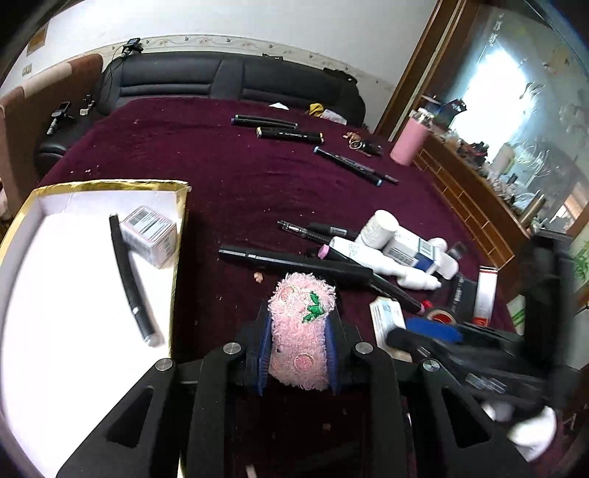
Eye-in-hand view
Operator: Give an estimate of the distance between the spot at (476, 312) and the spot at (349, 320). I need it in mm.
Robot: 199
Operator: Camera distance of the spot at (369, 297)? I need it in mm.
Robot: 233
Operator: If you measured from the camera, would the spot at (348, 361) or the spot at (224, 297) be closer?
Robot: spot at (348, 361)
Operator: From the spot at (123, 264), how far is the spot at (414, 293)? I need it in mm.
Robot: 318
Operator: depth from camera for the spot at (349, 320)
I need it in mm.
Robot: 208
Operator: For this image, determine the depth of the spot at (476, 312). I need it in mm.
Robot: 229
